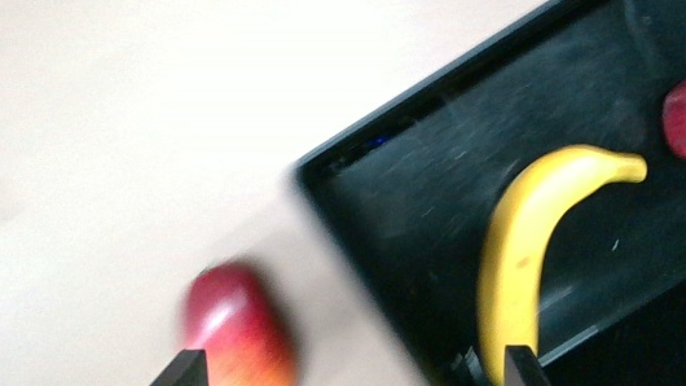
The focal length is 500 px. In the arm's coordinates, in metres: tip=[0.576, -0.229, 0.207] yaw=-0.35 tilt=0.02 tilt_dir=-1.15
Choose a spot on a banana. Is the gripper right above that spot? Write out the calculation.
Banana: pixel (522, 255)
Spot straight below the gripper: (373, 223)
Offset right in the picture ≈ 0.100 m
Offset up in the picture ≈ -0.016 m
Picture right, in the arm's axes = (cos(yaw), sin(yaw)) = (cos(-0.35), sin(-0.35)) = (0.939, -0.343)
Picture up, in the arm's axes = (-sin(yaw), cos(yaw)) = (0.343, 0.939)
Move = offset right × picture right + offset up × picture up = 0.100 × (0.939, -0.343) + (-0.016) × (0.343, 0.939) = (0.088, -0.049) m
Target = tip + move = (0.576, -0.229) + (0.088, -0.049) = (0.664, -0.278) m
Distance to move = √(0.088² + (-0.049)²) = 0.101 m
Lined up (within 0.02 m)? 0.101 ≥ 0.02, so no
